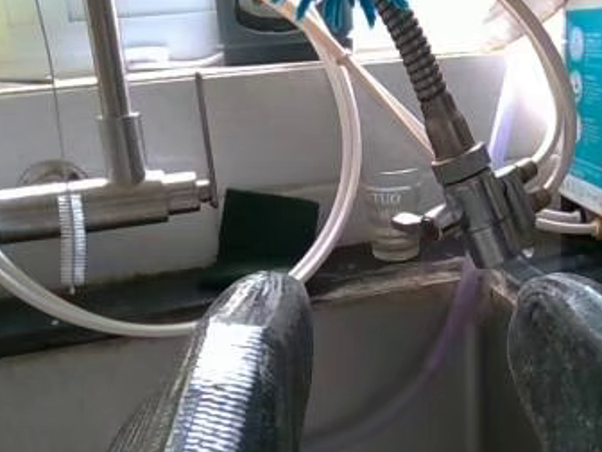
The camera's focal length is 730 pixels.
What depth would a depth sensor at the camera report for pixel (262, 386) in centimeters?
6.9 cm
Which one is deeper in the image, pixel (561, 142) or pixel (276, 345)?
pixel (561, 142)
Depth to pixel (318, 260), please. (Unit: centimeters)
43.5 cm
